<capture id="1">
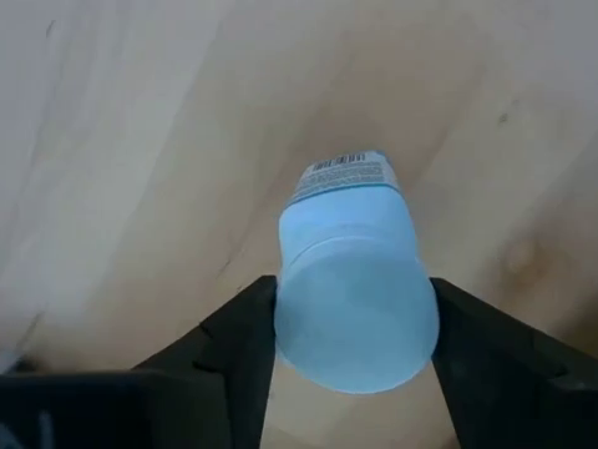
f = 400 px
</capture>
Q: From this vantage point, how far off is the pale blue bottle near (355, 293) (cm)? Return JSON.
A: {"answer_cm": 9.0}
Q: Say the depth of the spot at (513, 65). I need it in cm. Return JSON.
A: {"answer_cm": 14.2}
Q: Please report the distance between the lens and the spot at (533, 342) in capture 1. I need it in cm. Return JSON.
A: {"answer_cm": 6.6}
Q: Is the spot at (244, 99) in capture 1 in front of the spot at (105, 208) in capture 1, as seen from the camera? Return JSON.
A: {"answer": true}
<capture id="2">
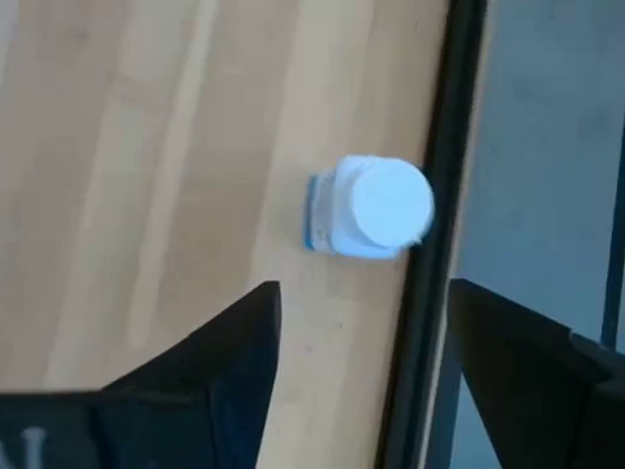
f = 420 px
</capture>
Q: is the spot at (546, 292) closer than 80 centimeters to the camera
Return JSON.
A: {"answer": false}
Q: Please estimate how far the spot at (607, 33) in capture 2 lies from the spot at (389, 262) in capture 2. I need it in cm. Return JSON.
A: {"answer_cm": 161.0}
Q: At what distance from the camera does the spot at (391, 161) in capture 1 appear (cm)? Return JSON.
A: {"answer_cm": 16.2}
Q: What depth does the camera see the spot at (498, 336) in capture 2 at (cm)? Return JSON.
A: {"answer_cm": 7.9}
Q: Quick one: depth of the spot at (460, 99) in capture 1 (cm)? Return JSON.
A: {"answer_cm": 14.9}
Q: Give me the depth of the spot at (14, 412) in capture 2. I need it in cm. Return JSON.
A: {"answer_cm": 3.5}
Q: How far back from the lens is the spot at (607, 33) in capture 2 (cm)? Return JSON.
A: {"answer_cm": 136.6}
